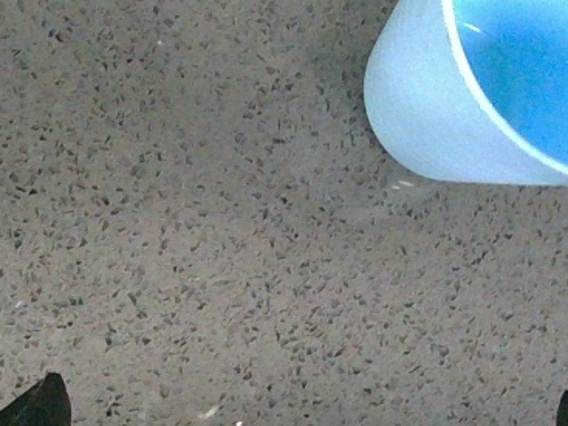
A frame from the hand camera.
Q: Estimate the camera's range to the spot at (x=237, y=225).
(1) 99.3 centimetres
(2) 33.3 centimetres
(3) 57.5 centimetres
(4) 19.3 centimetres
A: 4
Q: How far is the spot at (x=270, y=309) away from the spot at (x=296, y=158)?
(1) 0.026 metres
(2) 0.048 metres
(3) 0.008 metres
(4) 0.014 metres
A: 2
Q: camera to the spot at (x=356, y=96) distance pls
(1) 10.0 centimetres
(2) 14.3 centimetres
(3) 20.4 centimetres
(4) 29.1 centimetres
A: 3
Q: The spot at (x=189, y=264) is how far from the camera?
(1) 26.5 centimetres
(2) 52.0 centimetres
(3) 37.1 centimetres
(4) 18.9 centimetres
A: 4
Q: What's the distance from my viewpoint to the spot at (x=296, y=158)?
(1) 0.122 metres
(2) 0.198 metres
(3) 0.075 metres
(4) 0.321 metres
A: 2
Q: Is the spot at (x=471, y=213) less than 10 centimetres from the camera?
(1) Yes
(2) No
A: 2
